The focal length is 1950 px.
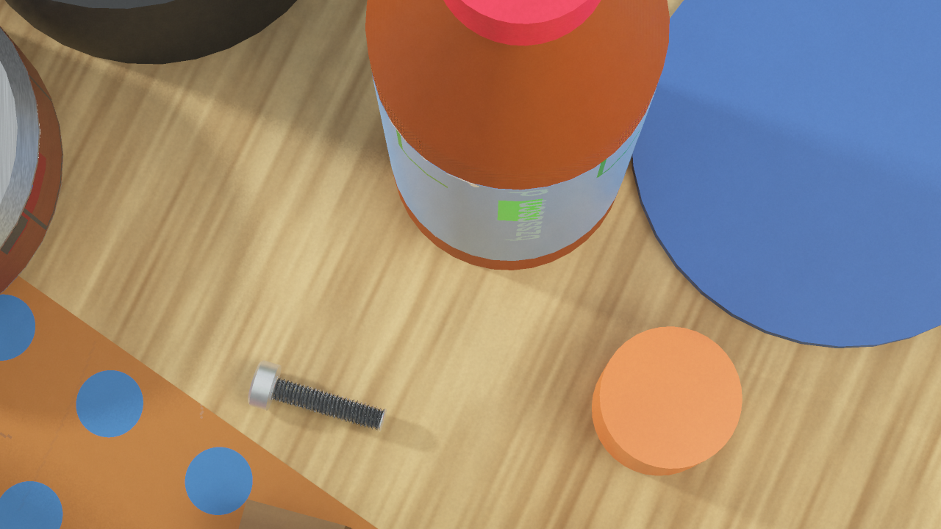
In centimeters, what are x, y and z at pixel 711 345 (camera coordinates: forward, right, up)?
(44.1, 5.5, -1.8)

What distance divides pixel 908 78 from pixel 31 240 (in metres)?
0.22

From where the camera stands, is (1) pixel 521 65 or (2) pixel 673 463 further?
(2) pixel 673 463

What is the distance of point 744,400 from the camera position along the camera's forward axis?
1.544 ft

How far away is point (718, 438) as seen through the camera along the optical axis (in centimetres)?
43.8

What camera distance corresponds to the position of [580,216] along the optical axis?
42.7 cm

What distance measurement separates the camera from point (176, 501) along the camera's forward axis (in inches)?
18.39

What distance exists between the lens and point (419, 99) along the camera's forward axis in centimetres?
35.4

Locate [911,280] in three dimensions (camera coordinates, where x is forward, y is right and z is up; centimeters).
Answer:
(47.1, 10.7, -0.4)

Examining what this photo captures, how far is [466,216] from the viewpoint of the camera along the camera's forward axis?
1.358 ft

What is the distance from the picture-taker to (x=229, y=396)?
47.1 cm

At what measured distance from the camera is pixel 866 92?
479 mm

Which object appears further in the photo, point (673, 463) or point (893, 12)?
point (893, 12)

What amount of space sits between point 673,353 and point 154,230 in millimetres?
132

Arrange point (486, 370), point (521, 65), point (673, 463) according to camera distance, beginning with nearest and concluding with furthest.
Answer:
point (521, 65), point (673, 463), point (486, 370)

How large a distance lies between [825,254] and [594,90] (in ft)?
0.47

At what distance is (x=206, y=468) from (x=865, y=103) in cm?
18.3

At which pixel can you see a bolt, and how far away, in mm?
(309,398), 463 mm
